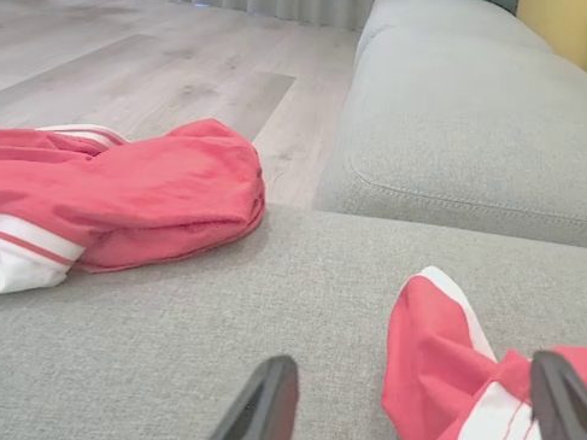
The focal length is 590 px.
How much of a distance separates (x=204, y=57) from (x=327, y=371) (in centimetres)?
245.1

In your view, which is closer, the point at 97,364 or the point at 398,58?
the point at 97,364

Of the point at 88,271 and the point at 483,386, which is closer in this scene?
the point at 483,386

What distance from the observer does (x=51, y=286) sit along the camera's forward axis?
0.34 m

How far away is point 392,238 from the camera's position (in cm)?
42.9

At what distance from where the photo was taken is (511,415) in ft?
0.51

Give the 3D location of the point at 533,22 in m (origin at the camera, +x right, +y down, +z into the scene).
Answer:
(0.897, -0.747, 2.221)

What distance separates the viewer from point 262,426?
0.09 metres

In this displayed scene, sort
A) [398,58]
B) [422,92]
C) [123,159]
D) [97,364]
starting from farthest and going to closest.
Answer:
[398,58] → [422,92] → [123,159] → [97,364]

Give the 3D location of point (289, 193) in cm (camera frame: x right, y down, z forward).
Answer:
(-0.4, -5.9, 142.2)

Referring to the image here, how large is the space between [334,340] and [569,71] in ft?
3.77

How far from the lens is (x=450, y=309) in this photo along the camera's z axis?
234 millimetres

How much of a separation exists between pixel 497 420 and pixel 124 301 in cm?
22.8

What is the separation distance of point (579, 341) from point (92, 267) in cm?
27.8

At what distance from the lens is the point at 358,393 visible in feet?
0.87

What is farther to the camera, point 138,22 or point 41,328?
point 138,22

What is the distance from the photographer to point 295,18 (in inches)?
147.34

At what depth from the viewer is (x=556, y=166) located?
26.15 inches

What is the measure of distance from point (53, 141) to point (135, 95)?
5.320 ft

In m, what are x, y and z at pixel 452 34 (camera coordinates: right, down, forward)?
(0.372, -0.432, 1.412)

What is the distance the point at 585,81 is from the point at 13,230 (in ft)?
3.88

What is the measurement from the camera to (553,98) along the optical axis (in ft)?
3.08

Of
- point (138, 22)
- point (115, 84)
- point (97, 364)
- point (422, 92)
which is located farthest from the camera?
point (138, 22)
